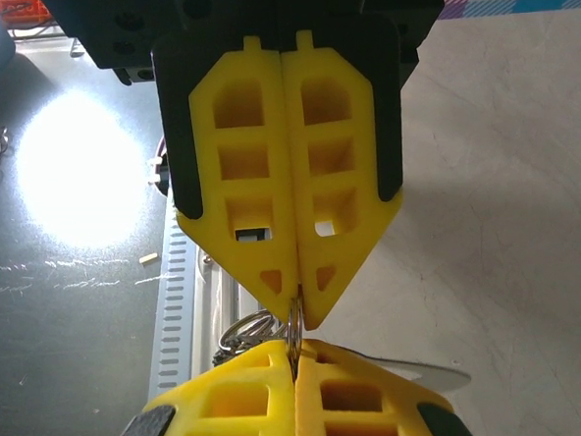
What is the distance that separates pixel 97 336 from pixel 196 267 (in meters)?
0.123

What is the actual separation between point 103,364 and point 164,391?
71 mm

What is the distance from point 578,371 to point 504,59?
434 mm

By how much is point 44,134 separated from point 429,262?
0.536 metres

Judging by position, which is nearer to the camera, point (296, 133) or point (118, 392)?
point (296, 133)

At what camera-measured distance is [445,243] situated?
1.429ft

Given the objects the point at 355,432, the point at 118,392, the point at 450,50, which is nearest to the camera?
the point at 355,432

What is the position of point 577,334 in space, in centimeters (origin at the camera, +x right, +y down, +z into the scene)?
(28.7, 11.6, 38.4)

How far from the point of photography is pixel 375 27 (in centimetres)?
8.0

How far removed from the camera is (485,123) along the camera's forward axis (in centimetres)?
51.4

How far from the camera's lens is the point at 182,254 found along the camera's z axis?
44.1 centimetres

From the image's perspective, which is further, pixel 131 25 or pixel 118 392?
pixel 118 392

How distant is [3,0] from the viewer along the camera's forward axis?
0.661 meters

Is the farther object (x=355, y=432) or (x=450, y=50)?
(x=450, y=50)

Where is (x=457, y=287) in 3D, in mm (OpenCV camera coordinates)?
(178, 74, 411)

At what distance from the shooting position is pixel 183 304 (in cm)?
41.4

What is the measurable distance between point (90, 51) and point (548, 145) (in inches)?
21.63

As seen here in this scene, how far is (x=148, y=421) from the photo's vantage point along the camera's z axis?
60mm

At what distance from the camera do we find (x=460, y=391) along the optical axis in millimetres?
364

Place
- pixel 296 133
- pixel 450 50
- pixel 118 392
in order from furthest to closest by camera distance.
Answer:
pixel 450 50, pixel 118 392, pixel 296 133

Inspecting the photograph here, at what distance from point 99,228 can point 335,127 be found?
45.0 centimetres

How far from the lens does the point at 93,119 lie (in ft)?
1.781

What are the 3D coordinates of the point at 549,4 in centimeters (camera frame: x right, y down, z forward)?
(45.2, -37.3, 67.2)
